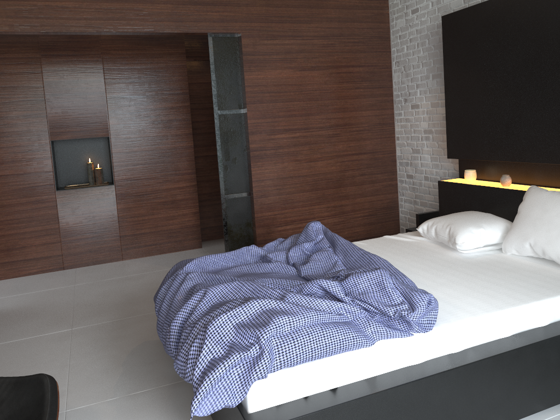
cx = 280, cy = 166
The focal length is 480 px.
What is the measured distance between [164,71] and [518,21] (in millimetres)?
3404

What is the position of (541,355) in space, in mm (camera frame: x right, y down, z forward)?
(1078, 776, 1990)

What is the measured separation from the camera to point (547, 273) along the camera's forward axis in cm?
249

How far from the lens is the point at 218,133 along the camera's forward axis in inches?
165

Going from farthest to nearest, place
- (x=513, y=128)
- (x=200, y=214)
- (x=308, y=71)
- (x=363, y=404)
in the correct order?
(x=200, y=214)
(x=308, y=71)
(x=513, y=128)
(x=363, y=404)

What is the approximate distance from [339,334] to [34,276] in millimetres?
3919

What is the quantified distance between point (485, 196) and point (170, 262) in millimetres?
3024

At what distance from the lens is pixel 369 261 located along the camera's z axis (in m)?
2.38

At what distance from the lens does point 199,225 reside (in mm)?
5329

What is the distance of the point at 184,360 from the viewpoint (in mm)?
1753

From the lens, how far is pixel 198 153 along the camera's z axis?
558 centimetres

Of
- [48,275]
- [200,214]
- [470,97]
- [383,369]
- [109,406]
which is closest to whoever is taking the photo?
[383,369]

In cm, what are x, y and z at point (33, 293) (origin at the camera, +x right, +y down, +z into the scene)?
(-212, 109, 417)

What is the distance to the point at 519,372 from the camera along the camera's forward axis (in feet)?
6.39

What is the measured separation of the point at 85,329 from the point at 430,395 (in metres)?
2.43

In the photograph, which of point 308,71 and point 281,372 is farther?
point 308,71

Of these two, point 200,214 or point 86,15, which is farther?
point 200,214

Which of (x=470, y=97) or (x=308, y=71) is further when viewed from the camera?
(x=308, y=71)

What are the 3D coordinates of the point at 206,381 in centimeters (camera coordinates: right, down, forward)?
(-24, 70, 157)

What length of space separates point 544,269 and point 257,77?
264 centimetres

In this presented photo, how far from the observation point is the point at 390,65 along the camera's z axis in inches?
185

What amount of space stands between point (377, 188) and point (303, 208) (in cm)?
80

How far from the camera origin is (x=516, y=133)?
126 inches
